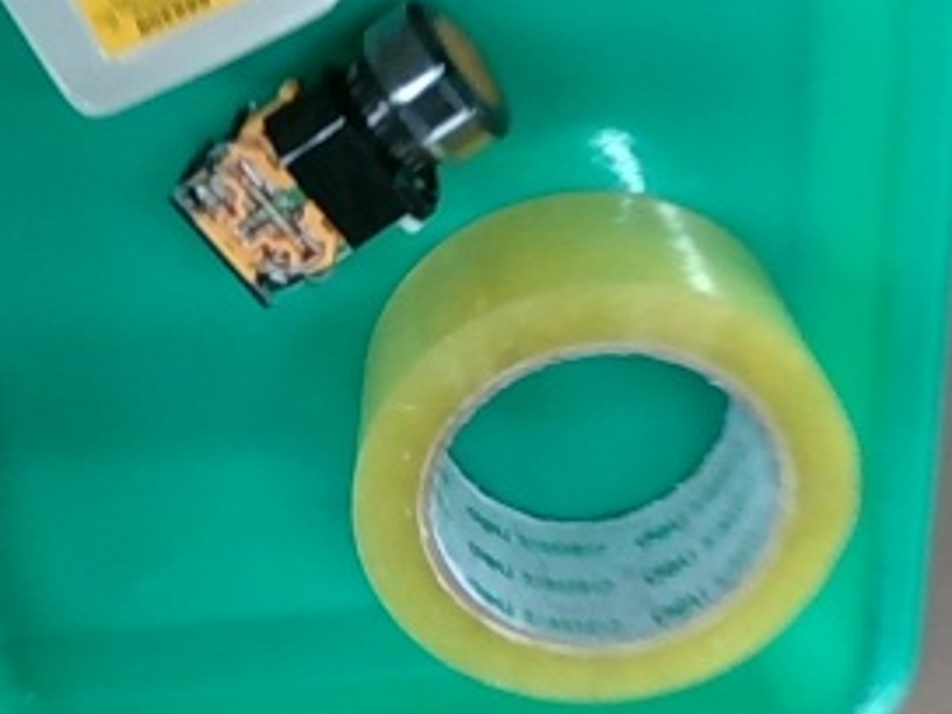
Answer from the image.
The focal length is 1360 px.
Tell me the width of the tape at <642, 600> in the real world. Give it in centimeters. 10.6cm.
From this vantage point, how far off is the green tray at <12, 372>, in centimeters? 32.7cm.
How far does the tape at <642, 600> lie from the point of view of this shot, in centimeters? 32.8cm.
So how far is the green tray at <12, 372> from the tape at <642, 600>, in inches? 6.4in.
